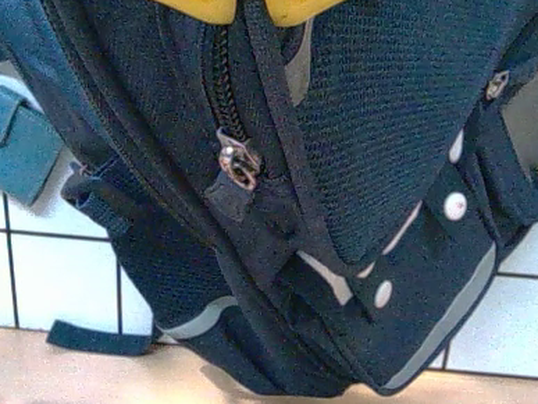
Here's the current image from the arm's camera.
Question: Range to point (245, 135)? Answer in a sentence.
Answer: That's 12.2 centimeters.

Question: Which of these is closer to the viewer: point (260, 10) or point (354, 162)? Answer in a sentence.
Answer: It's point (260, 10).

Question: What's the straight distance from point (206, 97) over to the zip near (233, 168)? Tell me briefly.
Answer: Around 2.0 centimeters.

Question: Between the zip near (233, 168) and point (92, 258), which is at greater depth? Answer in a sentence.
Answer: Point (92, 258) is further.

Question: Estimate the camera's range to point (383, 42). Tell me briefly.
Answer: 14.8 centimeters, roughly.

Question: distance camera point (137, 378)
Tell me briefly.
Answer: 46.4 centimeters.

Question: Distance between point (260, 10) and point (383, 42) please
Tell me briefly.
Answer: Straight line: 7.4 centimeters.

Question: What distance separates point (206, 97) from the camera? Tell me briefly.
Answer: Maybe 11.7 centimeters.

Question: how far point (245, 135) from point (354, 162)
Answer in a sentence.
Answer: They're about 3.9 centimeters apart.

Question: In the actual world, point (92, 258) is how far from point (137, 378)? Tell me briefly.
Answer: Around 11.2 centimeters, point to point.

